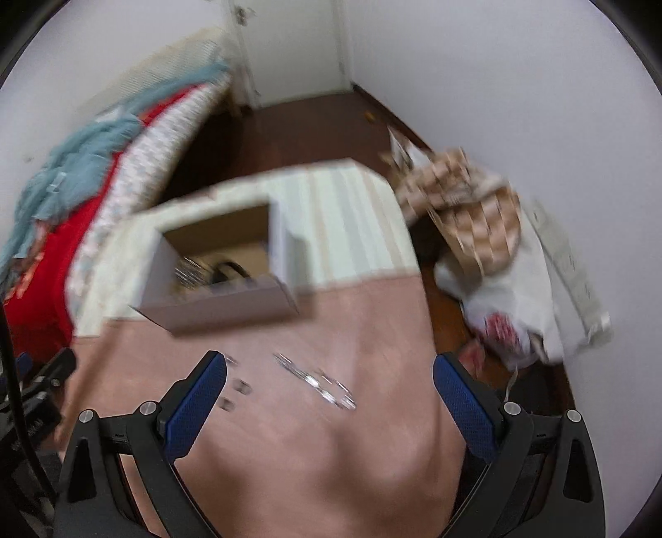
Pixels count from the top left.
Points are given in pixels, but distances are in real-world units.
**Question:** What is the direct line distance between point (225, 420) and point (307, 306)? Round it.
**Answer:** about 16 centimeters

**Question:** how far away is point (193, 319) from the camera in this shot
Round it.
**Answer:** about 26 centimeters

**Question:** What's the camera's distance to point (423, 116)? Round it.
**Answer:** about 101 centimeters

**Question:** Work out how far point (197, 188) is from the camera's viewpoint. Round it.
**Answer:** about 123 centimeters

